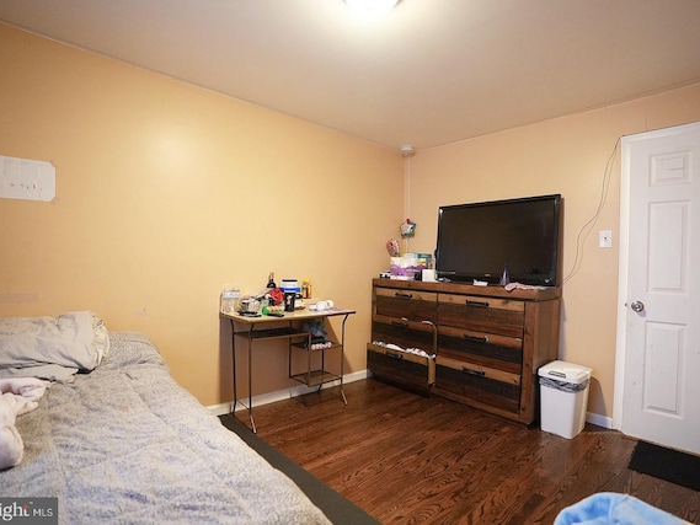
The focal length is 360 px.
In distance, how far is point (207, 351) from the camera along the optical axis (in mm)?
2768

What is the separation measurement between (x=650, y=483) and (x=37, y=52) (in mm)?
4178

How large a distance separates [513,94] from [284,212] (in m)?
1.99

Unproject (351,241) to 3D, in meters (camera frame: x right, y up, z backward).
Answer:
(0.02, 0.21, -3.62)

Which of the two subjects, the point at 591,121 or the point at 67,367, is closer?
the point at 67,367

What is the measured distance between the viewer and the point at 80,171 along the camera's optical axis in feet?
7.43

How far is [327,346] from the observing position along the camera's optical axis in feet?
9.91

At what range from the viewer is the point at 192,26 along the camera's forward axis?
1980 millimetres

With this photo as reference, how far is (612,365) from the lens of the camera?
262 cm

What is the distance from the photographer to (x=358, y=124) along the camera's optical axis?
130 inches

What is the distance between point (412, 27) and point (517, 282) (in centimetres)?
205

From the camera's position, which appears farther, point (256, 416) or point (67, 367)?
point (256, 416)

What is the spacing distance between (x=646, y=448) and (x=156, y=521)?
114 inches

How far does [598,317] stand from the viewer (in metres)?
2.69

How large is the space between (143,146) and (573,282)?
3.30 meters

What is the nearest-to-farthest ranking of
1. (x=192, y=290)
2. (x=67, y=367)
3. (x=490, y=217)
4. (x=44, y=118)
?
(x=67, y=367), (x=44, y=118), (x=192, y=290), (x=490, y=217)

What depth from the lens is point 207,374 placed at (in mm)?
2772

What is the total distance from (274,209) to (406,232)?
60.3 inches

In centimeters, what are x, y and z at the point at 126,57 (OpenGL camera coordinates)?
(-139, 128, -233)

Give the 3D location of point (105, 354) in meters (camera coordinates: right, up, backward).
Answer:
(-1.29, -0.49, -1.99)

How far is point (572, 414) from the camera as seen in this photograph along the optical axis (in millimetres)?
2424

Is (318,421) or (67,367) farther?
(318,421)

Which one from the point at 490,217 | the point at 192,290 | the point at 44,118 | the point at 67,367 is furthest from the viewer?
the point at 490,217
